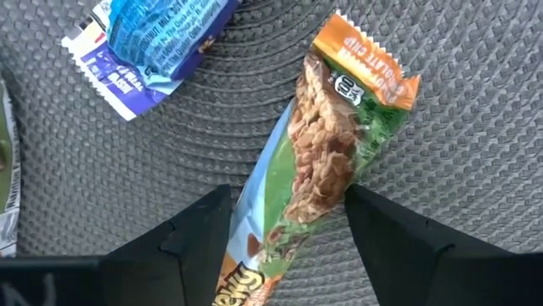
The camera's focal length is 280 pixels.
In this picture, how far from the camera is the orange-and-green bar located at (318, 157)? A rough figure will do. 4 inches
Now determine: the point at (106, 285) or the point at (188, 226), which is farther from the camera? The point at (188, 226)
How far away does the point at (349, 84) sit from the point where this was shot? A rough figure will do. 3 inches
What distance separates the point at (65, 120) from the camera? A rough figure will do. 4 inches
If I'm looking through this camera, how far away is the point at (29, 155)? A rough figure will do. 5 inches
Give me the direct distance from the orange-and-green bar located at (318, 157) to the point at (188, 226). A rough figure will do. 2 inches
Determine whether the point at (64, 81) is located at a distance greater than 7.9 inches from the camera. Nope
